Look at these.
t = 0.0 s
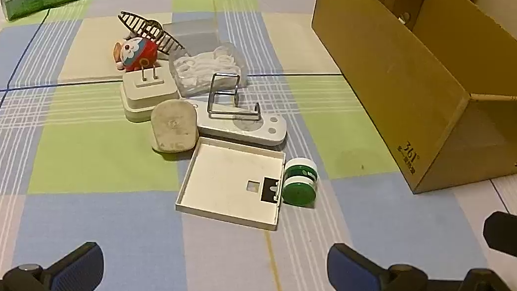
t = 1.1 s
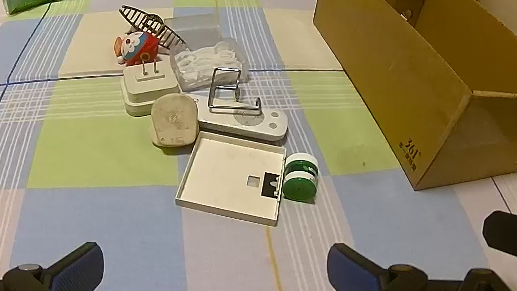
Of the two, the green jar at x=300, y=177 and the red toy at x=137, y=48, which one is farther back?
The red toy
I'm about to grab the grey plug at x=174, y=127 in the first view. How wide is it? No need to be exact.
43 millimetres
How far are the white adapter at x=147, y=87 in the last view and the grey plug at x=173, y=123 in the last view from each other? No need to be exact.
65 millimetres
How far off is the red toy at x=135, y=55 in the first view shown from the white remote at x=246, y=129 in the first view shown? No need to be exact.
160 millimetres
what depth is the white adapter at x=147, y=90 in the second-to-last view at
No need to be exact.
383 millimetres
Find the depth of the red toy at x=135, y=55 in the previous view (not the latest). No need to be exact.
409 millimetres
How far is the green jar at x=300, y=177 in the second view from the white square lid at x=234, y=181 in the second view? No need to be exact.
62 millimetres
